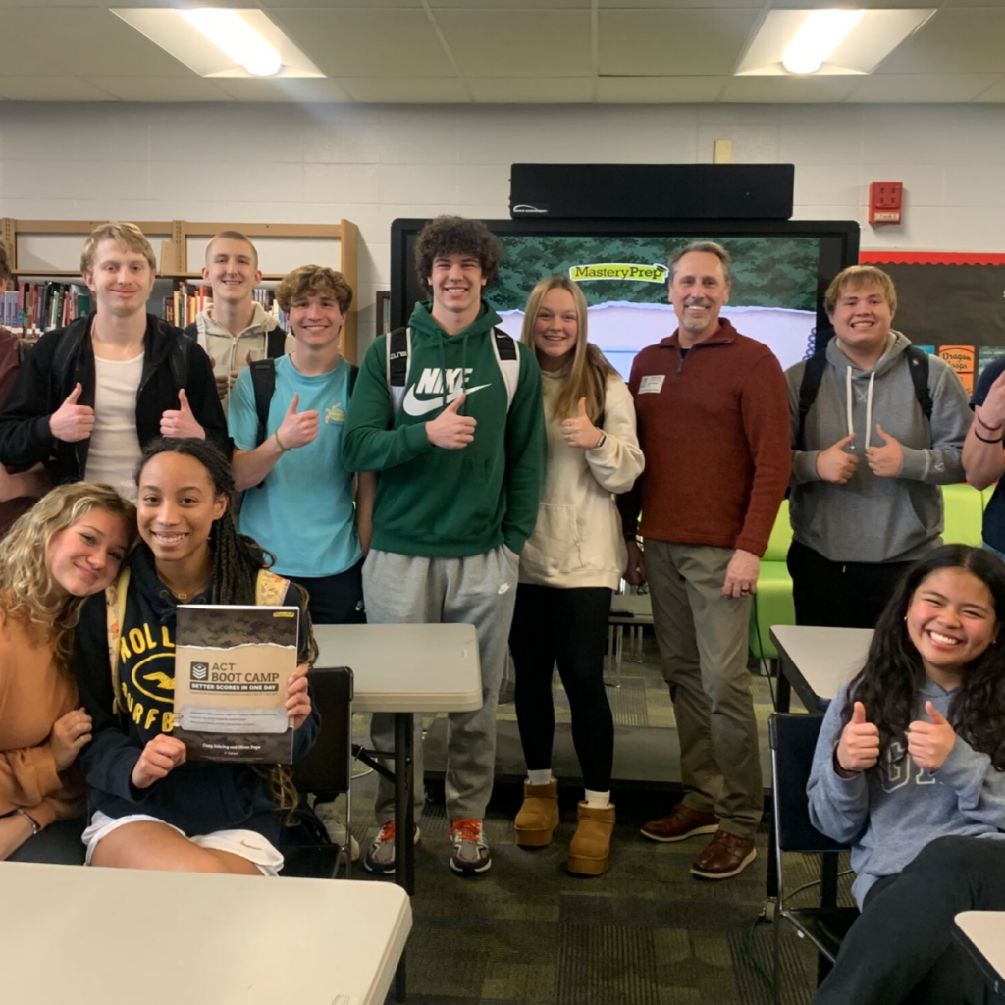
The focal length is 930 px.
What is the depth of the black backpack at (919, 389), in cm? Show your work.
Edge pixels: (798, 400), (933, 400)
Actual size across the line of sight ≈ 36.0 cm
Size in pixels = 933 - 798 = 135 px
Depth = focal length × actual size / size in pixels = 930 × 36.0 / 135 = 248.0 cm
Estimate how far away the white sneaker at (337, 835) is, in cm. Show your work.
Edge pixels: (323, 802), (353, 861)
Actual size across the line of sight ≈ 17.0 cm
Size in pixels = √((353 - 323)² + (861 - 802)²) = 66 px
Depth = focal length × actual size / size in pixels = 930 × 17.0 / 66 = 239.5 cm
